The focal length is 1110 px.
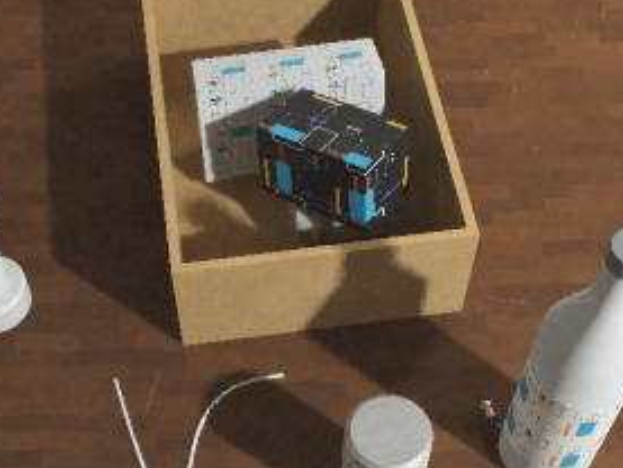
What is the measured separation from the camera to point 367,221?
99.2cm

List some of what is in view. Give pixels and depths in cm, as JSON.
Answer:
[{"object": "bottle", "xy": [581, 370], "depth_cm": 78.9}, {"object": "can", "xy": [383, 460], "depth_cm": 82.5}, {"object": "box", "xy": [333, 158], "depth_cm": 96.4}]

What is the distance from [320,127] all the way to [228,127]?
0.116 metres

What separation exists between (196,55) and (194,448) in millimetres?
474

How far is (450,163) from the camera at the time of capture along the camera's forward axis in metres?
0.995

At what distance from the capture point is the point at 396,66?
117.3 centimetres

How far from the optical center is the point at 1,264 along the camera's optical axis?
3.249ft

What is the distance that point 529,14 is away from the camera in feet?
4.179

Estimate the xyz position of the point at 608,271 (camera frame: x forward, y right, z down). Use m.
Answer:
(0.734, 0.189, 0.025)

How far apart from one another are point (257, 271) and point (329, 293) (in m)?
0.080

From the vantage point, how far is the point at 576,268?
1076mm

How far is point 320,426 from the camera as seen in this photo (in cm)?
97.4

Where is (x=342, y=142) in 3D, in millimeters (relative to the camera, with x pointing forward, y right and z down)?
(977, 27, -78)

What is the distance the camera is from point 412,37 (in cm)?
108.4
